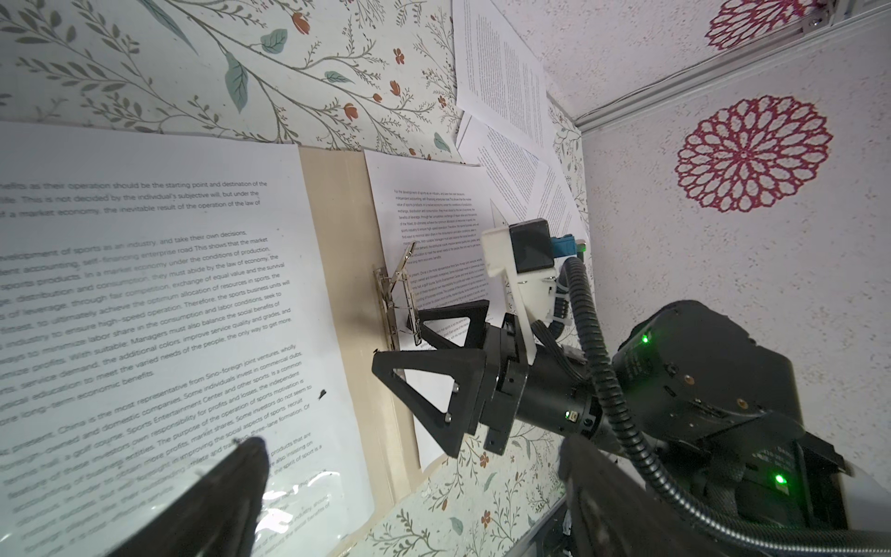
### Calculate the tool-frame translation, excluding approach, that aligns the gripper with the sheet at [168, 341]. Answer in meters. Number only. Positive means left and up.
[+0.149, -0.029]

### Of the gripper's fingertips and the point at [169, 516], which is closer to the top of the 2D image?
the gripper's fingertips

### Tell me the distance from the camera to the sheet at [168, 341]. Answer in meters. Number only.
0.188

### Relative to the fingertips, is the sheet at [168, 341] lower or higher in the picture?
higher

